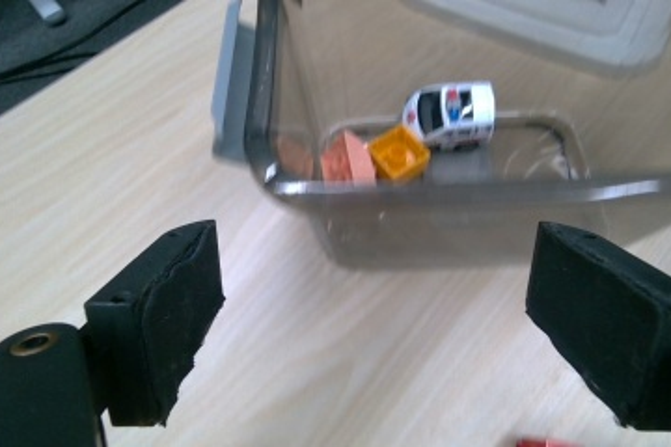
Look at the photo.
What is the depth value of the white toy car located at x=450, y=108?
Around 27.2 cm
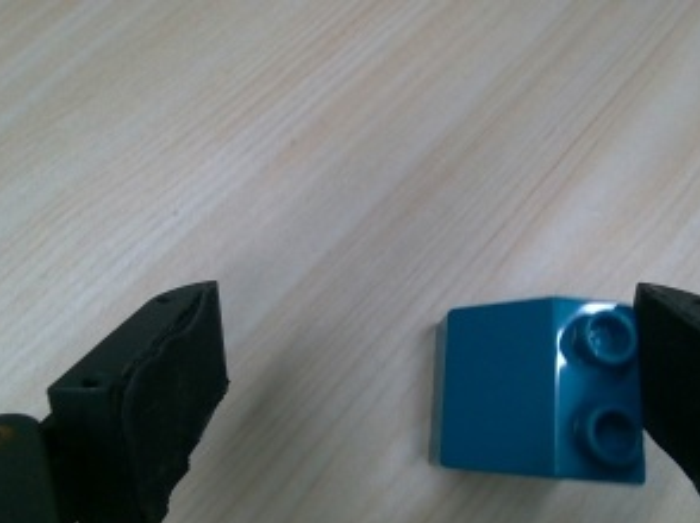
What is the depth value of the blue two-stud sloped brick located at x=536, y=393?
Around 9.2 cm
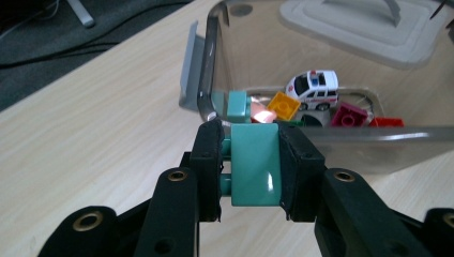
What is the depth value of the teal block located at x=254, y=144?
Around 9.7 cm
